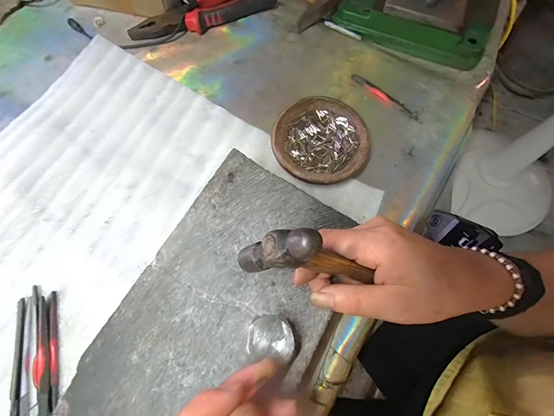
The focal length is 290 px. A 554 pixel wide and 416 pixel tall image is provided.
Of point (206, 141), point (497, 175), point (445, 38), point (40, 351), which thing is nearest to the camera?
point (40, 351)

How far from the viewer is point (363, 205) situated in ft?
1.061

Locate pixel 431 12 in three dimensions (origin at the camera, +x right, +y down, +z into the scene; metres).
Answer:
(0.205, -0.259, 0.382)

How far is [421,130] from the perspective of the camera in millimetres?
359

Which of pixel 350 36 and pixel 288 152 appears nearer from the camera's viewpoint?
pixel 288 152

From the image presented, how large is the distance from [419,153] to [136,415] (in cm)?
37.4

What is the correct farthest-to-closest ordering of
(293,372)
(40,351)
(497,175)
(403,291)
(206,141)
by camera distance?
(497,175)
(206,141)
(40,351)
(293,372)
(403,291)

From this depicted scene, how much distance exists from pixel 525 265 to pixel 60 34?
611mm

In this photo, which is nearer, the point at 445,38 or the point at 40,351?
the point at 40,351

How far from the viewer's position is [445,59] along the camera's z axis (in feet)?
1.345

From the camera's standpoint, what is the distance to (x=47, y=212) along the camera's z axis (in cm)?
31.2

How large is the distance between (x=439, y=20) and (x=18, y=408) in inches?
24.41

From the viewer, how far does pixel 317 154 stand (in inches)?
13.22

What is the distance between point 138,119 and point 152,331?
255 millimetres

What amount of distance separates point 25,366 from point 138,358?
0.132m

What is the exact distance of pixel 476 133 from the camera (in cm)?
91.5

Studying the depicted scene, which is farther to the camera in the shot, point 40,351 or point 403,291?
point 40,351

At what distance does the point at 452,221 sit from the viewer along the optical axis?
0.884 feet

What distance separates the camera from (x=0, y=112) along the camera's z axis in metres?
0.364

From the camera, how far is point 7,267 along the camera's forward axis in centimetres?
29.2

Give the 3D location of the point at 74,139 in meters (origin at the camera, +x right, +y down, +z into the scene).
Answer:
(-0.241, -0.081, 0.342)

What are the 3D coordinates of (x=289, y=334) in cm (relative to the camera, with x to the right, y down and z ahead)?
(0.9, 9.1, 20.7)

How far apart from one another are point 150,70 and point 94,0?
164mm
